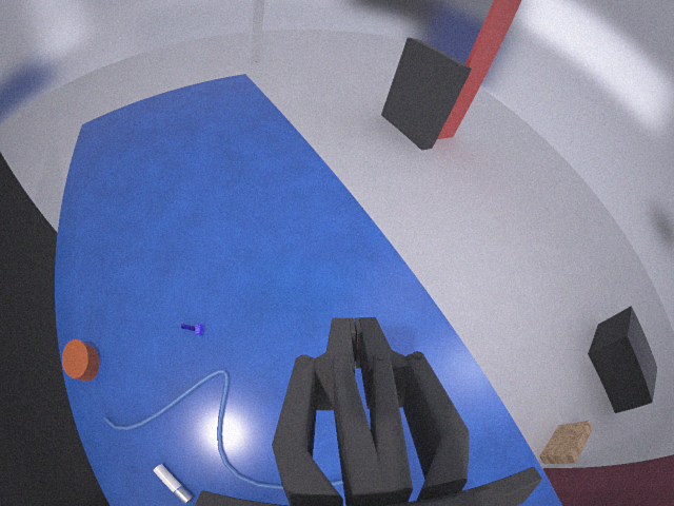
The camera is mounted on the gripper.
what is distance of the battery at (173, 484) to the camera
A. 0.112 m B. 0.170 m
B. 0.170 m
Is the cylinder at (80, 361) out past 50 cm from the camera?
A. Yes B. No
B. No
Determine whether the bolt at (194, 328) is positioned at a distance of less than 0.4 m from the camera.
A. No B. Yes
B. Yes
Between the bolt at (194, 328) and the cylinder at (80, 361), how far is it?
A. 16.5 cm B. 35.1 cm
A. 16.5 cm
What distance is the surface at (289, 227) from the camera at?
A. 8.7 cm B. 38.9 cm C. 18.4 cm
B. 38.9 cm
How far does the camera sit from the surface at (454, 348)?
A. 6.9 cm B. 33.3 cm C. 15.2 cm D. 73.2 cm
B. 33.3 cm
